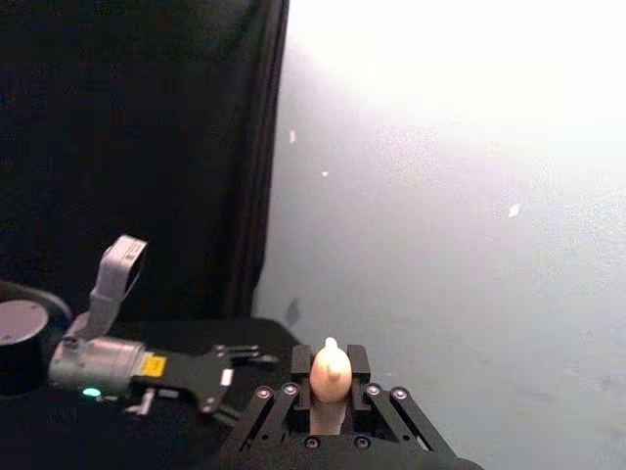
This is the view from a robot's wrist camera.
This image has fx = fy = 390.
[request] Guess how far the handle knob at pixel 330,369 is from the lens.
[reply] 0.138 m
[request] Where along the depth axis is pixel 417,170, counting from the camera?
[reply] 0.577 m
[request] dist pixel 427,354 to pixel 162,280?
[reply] 0.711 m
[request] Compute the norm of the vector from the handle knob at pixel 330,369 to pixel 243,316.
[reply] 0.974 m
